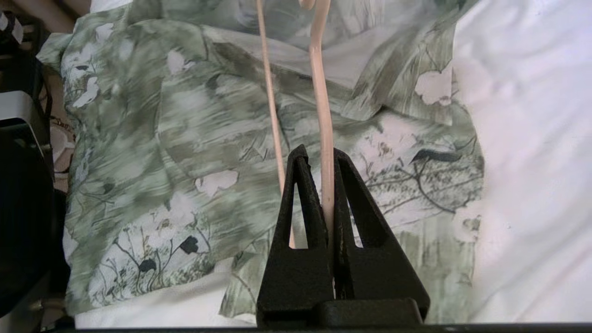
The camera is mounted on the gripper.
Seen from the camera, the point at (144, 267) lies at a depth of 26.3 centimetres.
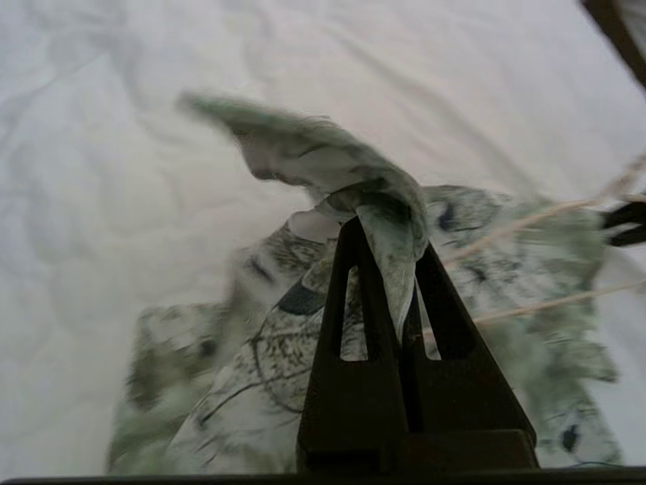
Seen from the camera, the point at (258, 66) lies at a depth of 48.1 centimetres.
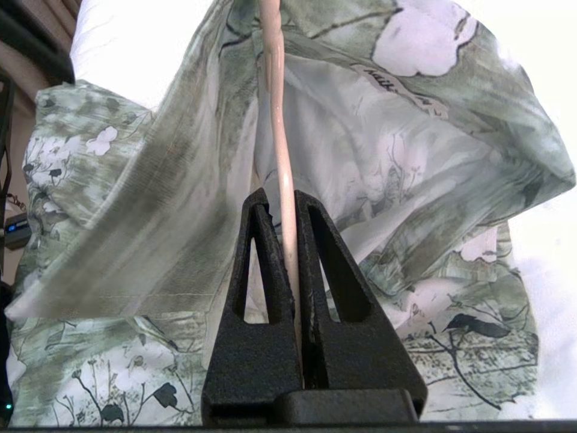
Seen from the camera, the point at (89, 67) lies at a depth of 54.9 centimetres.
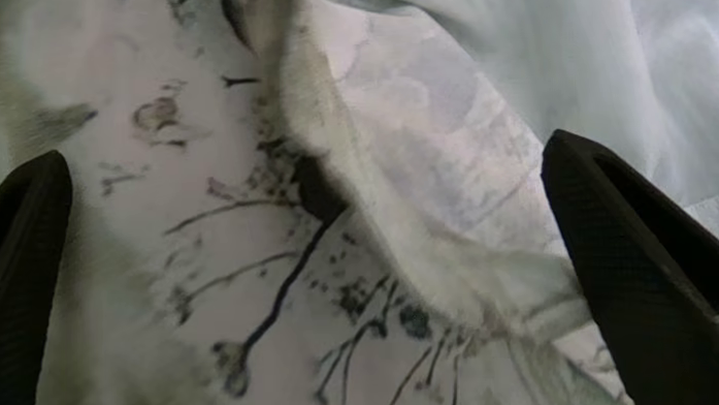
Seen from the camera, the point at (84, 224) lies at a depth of 12.4 centimetres.
